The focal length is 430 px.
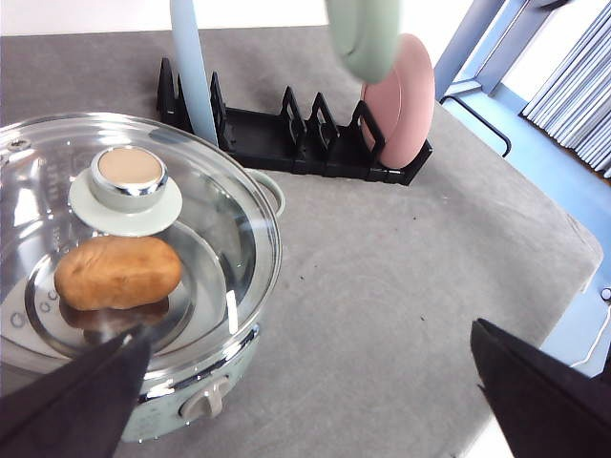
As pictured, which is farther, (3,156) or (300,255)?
(300,255)

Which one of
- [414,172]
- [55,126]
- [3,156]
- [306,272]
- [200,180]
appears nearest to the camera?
[3,156]

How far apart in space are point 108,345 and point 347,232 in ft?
1.75

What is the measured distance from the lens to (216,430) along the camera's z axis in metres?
0.38

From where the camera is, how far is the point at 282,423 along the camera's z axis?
1.341ft

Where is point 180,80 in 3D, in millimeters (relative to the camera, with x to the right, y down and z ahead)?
(-151, -163, 481)

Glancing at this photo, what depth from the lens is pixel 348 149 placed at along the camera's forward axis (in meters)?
0.74

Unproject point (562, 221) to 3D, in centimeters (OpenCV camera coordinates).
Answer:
(48.7, -1.3, 86.7)

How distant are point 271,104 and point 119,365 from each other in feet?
2.35

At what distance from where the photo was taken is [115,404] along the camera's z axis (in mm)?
91

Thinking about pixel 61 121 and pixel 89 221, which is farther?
pixel 61 121

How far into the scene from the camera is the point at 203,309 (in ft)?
1.39

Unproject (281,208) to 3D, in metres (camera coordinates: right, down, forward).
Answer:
(-0.036, -0.020, 0.423)

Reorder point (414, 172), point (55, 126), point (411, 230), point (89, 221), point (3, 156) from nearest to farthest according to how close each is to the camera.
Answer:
point (89, 221)
point (3, 156)
point (55, 126)
point (411, 230)
point (414, 172)

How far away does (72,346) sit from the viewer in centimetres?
35.7

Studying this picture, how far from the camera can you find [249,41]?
89.0 centimetres

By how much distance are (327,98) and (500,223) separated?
1.315ft

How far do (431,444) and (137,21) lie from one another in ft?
2.56

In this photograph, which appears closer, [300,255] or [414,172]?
[300,255]

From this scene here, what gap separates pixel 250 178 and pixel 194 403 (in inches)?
7.84

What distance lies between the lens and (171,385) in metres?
0.27

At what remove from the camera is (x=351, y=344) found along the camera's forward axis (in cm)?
49.3

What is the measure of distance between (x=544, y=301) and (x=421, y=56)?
41.6cm
